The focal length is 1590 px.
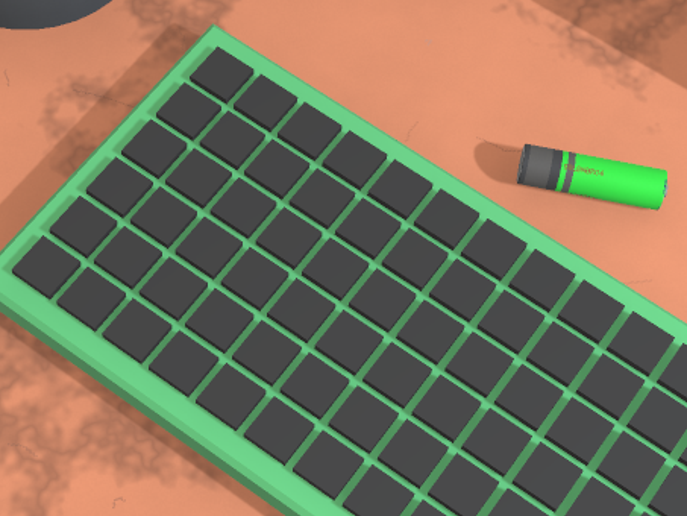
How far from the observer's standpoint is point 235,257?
1.727ft

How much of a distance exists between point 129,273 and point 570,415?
0.15 meters

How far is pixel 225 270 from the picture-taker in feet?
1.72

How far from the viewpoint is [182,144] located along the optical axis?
1.776ft

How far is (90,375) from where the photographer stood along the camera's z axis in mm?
516

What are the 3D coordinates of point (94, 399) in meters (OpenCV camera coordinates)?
(-0.081, 0.046, 0.515)

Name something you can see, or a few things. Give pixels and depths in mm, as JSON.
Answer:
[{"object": "battery", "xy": [592, 176], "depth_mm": 550}]

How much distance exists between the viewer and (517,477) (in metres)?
0.49

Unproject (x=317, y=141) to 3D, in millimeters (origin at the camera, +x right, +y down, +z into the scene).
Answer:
(-9, -40, 545)

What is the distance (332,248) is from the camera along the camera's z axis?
527mm

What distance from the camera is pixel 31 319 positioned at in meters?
0.51

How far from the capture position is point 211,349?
51.0 centimetres
